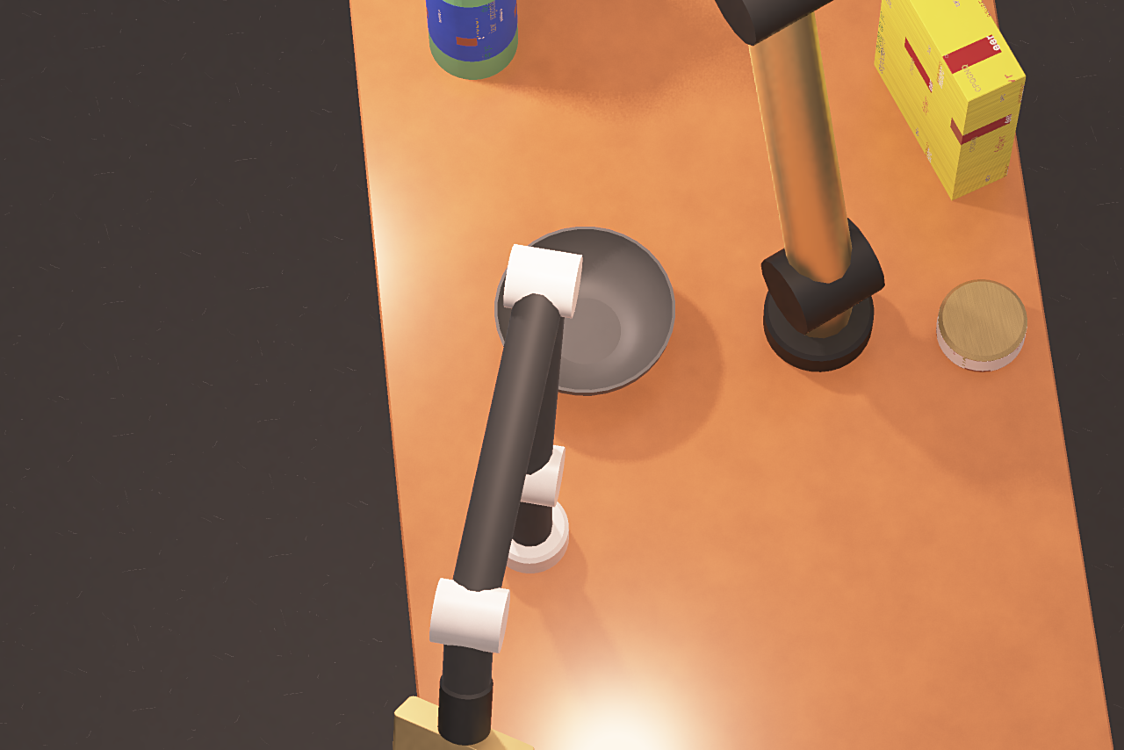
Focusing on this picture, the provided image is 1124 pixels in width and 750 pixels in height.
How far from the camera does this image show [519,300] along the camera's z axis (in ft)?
12.867

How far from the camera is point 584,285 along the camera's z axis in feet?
14.297

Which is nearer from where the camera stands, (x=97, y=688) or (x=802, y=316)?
(x=802, y=316)

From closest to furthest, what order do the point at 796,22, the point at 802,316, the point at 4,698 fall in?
the point at 796,22
the point at 802,316
the point at 4,698

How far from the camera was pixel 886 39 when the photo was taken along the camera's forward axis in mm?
4369

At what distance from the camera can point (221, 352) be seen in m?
5.362

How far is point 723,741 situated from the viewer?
4.187 m

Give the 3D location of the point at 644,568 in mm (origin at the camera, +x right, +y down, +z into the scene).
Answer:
(77, 181, 4253)

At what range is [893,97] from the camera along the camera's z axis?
14.552ft

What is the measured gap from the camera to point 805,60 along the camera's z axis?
3945mm

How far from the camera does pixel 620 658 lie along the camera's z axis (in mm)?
4219

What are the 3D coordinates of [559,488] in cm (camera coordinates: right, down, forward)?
(-0.2, 10.3, 412.5)

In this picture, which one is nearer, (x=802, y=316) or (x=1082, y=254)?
(x=802, y=316)

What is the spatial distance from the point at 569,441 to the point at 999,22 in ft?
4.637

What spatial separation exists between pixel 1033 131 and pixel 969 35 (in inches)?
49.59

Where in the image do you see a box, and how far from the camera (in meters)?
(952,86), 4.221 meters

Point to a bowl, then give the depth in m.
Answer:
(607,311), 4.349 m

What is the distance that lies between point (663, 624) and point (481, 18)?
606 millimetres

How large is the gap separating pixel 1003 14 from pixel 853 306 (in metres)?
1.291
